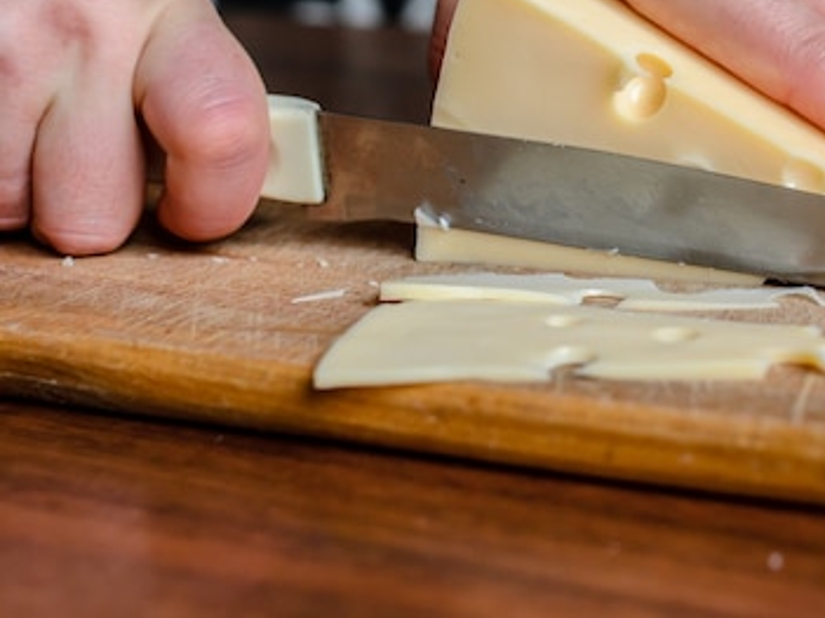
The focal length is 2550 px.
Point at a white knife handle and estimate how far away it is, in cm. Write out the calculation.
Position in the image: (294, 153)
Edge pixels: (292, 97), (297, 200)
Apparent size = sqrt((297 - 292)^2 + (200 - 97)^2) = 103 px
Physical size ≈ 2.2 cm
Depth = focal length * physical size / apparent size = 2550 * 2.2 / 103 = 54.5 cm
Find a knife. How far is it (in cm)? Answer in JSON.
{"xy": [642, 207], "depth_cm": 53.5}
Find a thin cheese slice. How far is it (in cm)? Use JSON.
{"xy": [602, 344], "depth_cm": 47.8}
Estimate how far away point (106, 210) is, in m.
0.54
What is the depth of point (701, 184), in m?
0.53
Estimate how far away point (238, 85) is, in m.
0.54
